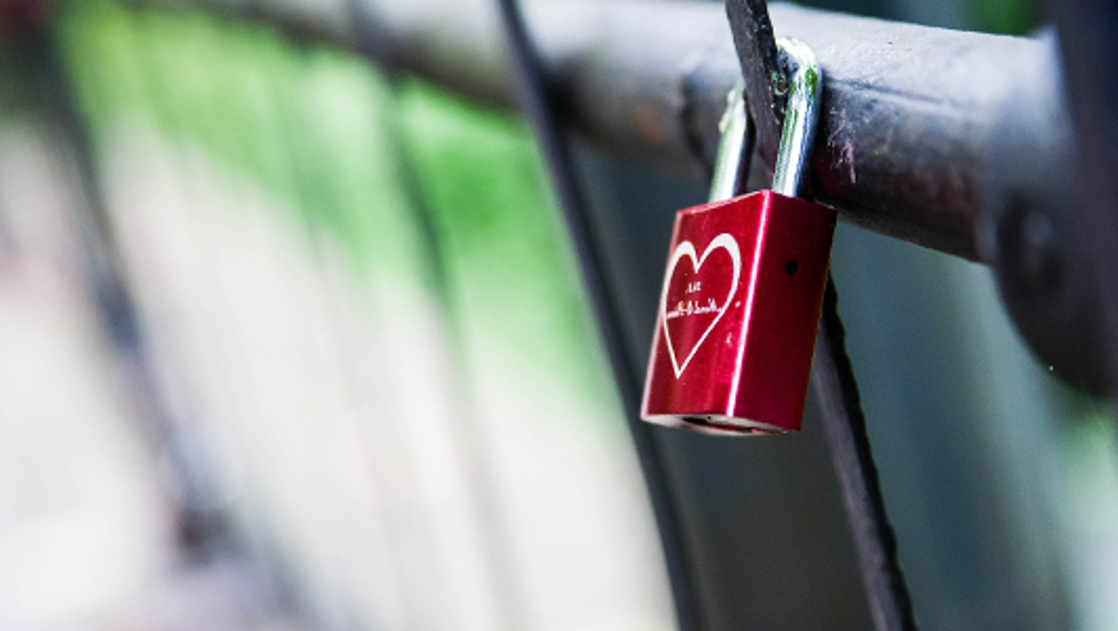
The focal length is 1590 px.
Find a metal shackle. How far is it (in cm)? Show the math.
Location: (797, 114)
Edges: (791, 196), (803, 43)
Size in the image = sqrt((803 - 791)**2 + (196 - 43)**2) = 153 px
Actual size ~ 2.7 cm
Distance from the camera = focal length * actual size / size in the image = 1590 * 2.7 / 153 = 28.1 cm
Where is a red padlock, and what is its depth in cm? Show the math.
Location: (747, 285)
Edges: (713, 432), (801, 45)
Size in the image = sqrt((801 - 713)**2 + (432 - 45)**2) = 397 px
Actual size ~ 6.7 cm
Distance from the camera = focal length * actual size / size in the image = 1590 * 6.7 / 397 = 26.8 cm
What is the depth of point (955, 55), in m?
0.247
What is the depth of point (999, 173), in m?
0.229
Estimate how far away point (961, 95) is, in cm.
24.2
